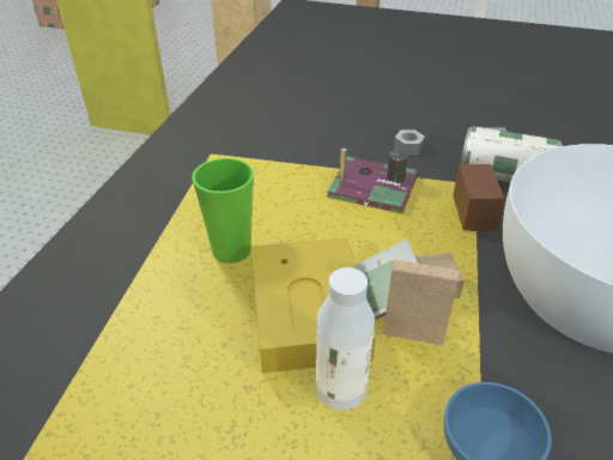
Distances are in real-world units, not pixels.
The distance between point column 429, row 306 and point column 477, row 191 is 207 millimeters.
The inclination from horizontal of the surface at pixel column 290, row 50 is 0°.
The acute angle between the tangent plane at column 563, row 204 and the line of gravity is 23°.
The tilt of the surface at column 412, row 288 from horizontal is 90°.
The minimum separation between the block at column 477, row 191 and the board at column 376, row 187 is 54 millimeters.
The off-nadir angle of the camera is 50°.
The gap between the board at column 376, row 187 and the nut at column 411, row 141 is 48 millimeters.
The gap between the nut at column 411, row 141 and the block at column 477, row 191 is 106 millimeters.
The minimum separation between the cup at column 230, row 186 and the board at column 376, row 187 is 132 millimeters.
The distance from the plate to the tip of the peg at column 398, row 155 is 36 millimeters.
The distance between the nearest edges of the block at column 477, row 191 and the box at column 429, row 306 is 173 millimeters.
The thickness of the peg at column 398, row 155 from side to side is 25 millimeters.
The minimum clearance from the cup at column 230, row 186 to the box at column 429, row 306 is 174 millimeters.
